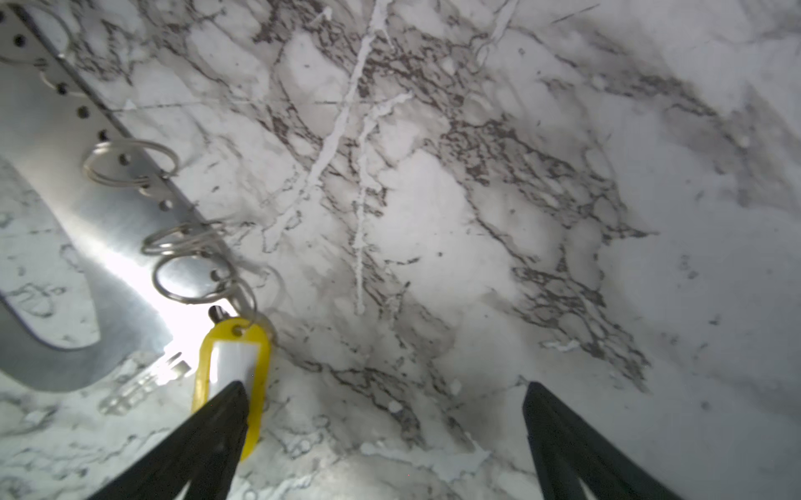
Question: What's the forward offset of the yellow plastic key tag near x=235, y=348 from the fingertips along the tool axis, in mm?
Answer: about 10 mm

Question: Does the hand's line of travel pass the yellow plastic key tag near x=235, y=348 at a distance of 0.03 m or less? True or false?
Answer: false

